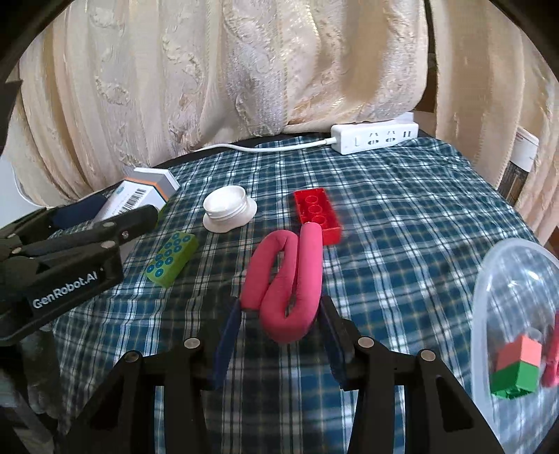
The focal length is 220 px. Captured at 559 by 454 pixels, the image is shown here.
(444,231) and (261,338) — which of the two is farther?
(444,231)

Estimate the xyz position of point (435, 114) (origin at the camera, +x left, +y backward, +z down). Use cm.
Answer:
(-33.8, -31.3, -28.8)

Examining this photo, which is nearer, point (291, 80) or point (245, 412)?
point (245, 412)

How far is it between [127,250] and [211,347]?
10.6 centimetres

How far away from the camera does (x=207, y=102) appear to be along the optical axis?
0.306m

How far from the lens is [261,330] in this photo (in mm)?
146

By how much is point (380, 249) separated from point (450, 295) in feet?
0.249

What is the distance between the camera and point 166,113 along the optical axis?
12.75 inches

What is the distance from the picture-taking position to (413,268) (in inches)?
6.15

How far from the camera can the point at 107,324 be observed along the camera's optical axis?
158 millimetres

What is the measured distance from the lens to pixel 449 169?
25.0cm

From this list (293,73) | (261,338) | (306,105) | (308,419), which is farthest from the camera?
(306,105)

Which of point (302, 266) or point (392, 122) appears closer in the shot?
point (302, 266)

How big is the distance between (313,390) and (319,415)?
0.058 feet

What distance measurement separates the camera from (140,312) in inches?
6.52

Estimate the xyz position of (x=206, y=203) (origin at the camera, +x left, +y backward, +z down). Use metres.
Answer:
(0.083, -0.227, -0.047)

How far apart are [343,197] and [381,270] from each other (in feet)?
0.346

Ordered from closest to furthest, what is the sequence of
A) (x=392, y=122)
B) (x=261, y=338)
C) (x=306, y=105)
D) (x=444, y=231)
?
(x=261, y=338), (x=444, y=231), (x=392, y=122), (x=306, y=105)

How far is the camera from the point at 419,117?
14.25 inches

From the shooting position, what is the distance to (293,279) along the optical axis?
4.84 inches

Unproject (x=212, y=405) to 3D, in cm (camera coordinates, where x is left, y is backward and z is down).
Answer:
(4.6, -11.0, 10.7)

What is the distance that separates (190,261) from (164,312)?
59 mm

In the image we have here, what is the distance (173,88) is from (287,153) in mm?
263
